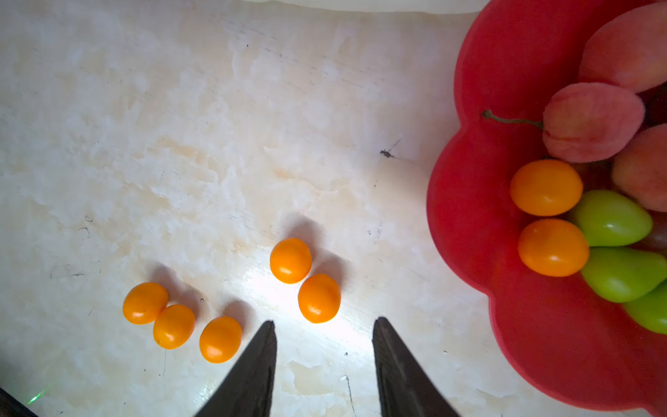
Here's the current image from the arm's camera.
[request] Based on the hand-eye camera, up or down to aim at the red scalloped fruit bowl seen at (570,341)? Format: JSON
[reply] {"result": "down"}
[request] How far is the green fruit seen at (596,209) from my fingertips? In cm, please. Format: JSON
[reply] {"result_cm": 17.2}
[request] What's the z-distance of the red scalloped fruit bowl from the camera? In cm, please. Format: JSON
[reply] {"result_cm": 13.8}
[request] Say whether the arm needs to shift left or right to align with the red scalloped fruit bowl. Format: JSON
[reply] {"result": "right"}
